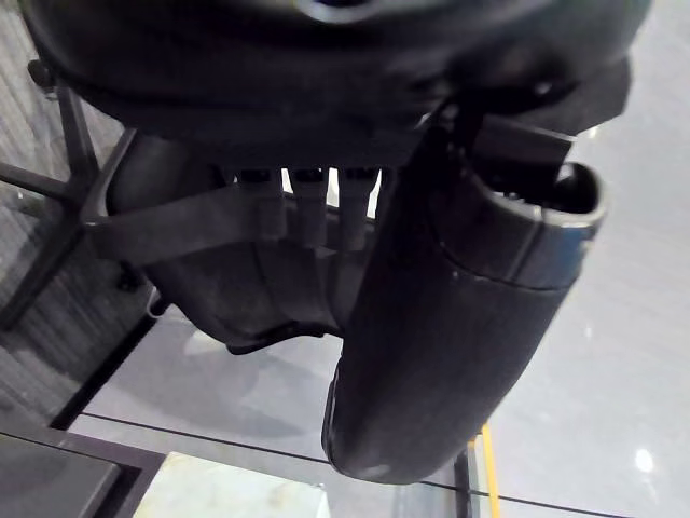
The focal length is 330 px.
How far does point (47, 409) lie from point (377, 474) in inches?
43.63

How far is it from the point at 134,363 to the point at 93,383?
0.103 m

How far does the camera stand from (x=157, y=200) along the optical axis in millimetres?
408

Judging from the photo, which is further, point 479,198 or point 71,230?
point 71,230

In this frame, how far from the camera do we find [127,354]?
101.0cm

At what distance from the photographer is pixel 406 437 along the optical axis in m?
0.076

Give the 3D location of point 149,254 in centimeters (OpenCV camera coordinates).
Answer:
(-25.8, -2.5, 40.9)

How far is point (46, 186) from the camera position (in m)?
0.625

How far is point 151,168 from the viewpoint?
441 mm

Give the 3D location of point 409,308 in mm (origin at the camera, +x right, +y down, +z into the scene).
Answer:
(9, 6, 63)

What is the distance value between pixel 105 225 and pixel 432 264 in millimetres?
457

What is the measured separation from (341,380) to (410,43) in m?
0.071

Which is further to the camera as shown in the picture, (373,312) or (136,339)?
(136,339)

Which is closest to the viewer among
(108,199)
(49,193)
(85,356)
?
(108,199)

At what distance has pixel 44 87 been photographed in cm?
75.7

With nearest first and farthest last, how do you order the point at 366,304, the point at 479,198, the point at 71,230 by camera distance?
the point at 479,198 < the point at 366,304 < the point at 71,230

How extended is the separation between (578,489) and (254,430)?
0.728 meters

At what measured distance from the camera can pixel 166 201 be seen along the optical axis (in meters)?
0.405

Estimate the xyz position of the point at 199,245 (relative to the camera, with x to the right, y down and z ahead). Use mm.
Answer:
(-200, -36, 417)

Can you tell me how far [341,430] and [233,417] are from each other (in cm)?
87.7

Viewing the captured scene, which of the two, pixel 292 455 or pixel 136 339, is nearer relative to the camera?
pixel 292 455

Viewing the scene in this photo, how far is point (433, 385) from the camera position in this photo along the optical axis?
67 mm

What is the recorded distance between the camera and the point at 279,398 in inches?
34.25
